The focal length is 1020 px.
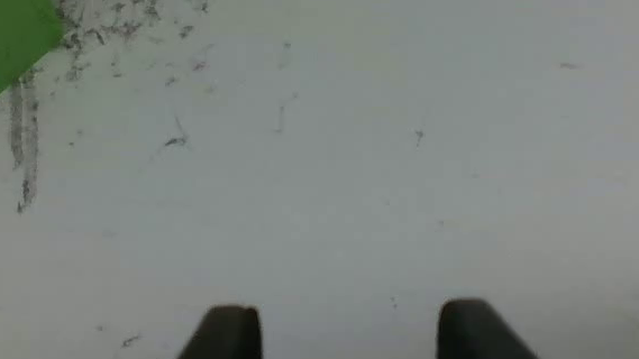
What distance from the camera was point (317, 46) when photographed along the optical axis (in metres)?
0.298

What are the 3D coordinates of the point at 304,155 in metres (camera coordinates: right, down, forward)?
(-0.004, -0.006, 0.269)

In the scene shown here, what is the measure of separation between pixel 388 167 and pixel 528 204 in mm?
36

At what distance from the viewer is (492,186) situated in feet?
0.836

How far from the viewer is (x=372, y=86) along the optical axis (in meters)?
0.284

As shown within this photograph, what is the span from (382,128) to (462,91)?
25mm

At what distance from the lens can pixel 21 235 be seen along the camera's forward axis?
10.30 inches

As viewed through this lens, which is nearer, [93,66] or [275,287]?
[275,287]

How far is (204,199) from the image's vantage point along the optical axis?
0.263m

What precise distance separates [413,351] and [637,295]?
51 mm

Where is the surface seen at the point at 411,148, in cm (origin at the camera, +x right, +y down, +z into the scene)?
(2.4, -0.8, 26.7)

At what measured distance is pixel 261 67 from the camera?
0.294m

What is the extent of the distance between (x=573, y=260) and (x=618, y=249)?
0.035 ft

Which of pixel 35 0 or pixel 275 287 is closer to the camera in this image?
pixel 275 287

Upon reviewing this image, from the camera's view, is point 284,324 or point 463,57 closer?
point 284,324

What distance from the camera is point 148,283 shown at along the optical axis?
247mm

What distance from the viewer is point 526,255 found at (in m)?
0.240

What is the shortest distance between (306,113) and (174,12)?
6.6 cm

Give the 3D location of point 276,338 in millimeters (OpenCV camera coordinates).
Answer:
(-10, 36, 232)

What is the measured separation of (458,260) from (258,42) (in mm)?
99

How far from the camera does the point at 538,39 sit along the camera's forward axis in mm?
288
